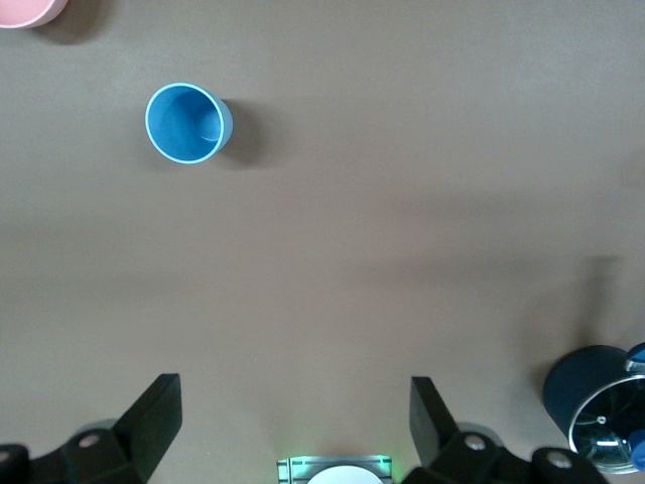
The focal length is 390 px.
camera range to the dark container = 21.1 inches
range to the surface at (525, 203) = 20.9 inches
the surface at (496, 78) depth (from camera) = 18.9 inches
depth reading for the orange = no orange in this image
